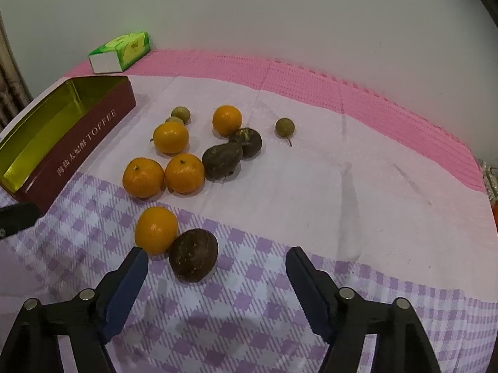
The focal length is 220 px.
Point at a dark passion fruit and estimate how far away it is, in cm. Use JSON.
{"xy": [193, 255], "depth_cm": 14.8}
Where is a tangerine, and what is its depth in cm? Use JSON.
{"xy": [156, 230], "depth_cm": 15.9}
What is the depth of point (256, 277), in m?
0.165
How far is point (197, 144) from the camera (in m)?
0.251
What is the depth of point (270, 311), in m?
0.148
